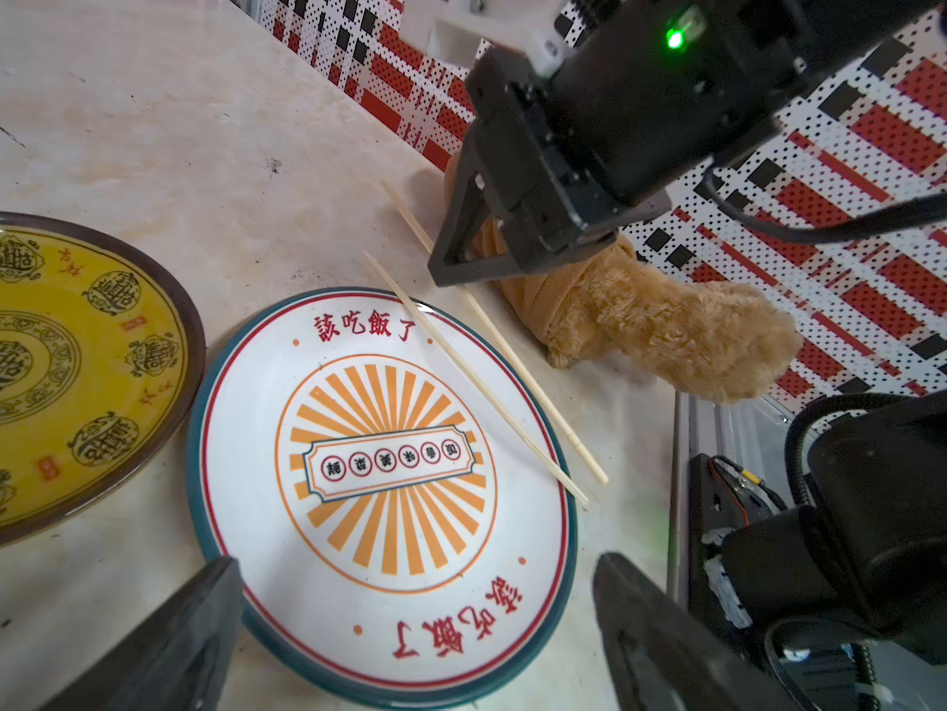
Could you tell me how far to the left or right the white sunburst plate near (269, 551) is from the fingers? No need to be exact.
6cm to the left
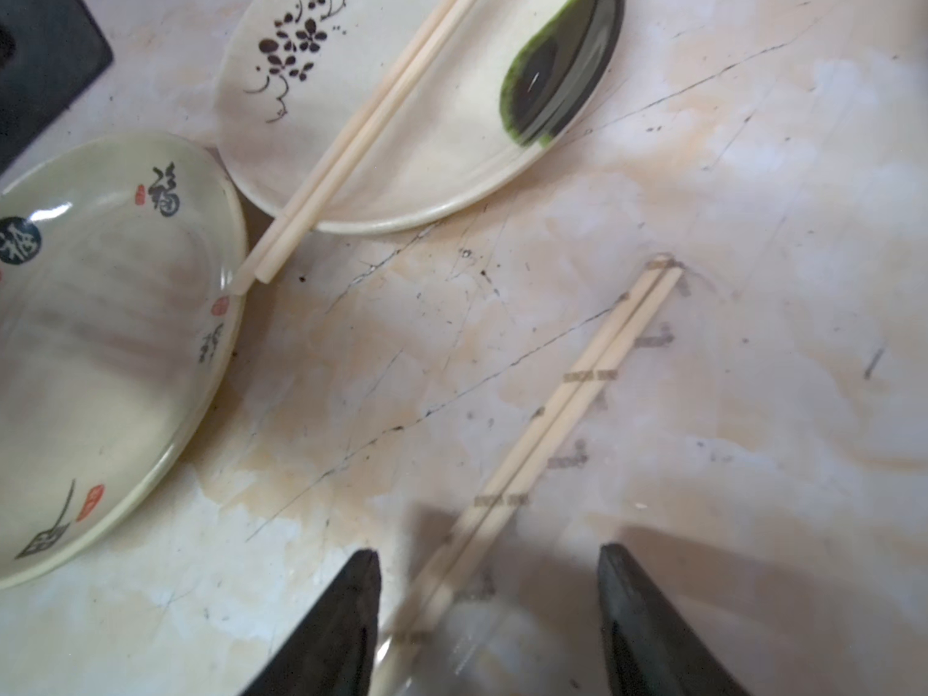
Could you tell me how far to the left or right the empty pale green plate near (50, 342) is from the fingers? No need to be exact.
17cm to the left
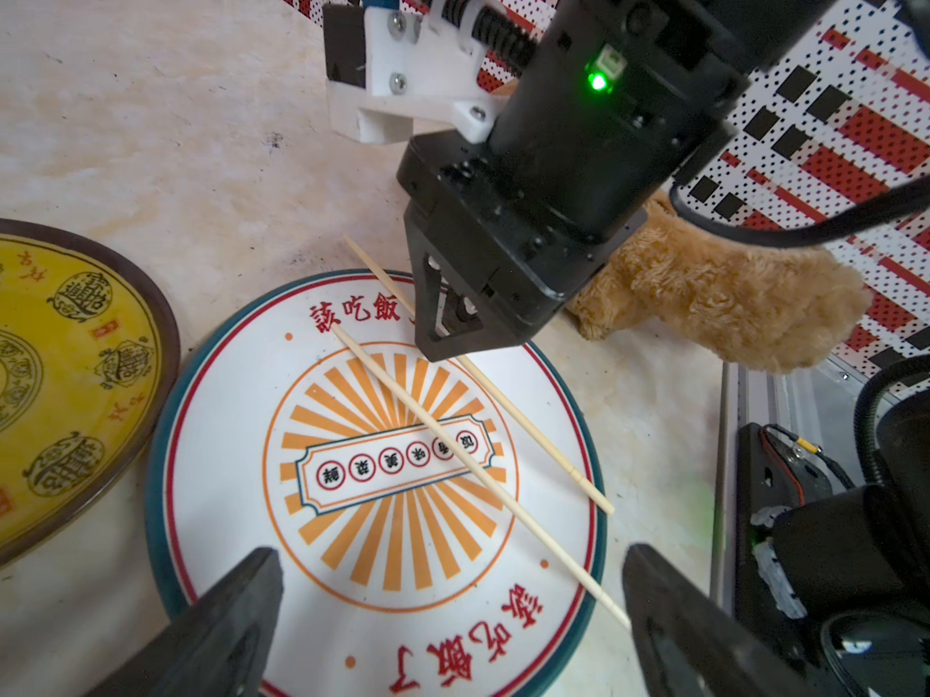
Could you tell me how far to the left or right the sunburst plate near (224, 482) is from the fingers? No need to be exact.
9cm to the left
